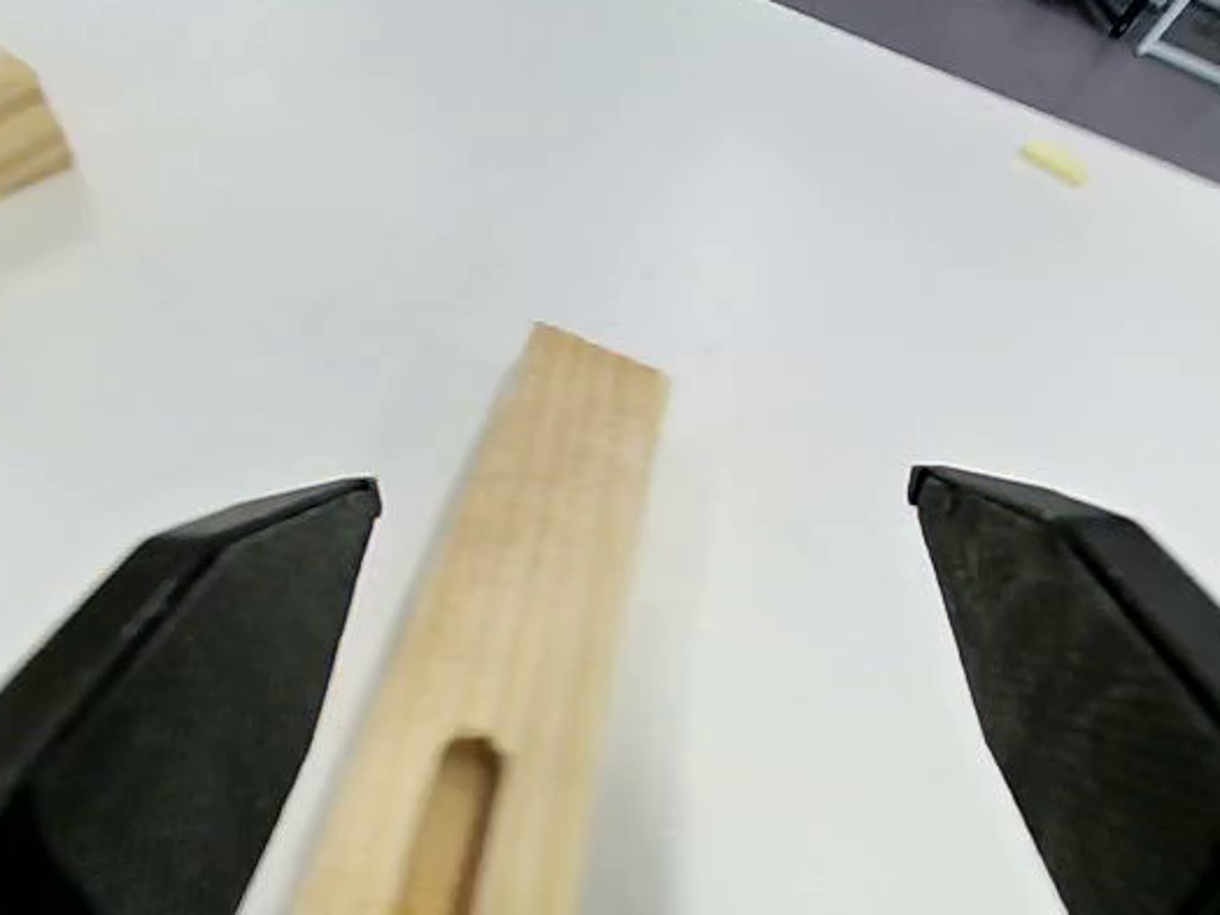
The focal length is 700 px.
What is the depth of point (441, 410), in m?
0.164
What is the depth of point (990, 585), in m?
0.080
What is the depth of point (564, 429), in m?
0.145
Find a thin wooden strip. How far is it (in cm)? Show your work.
Position in the image: (504, 657)
Edge pixels: (411, 613), (606, 689)
Apparent size = sqrt((606 - 411)^2 + (689 - 613)^2) = 209 px
True size: about 3.4 cm
Depth = focal length * true size / apparent size = 700 * 3.4 / 209 = 11.4 cm
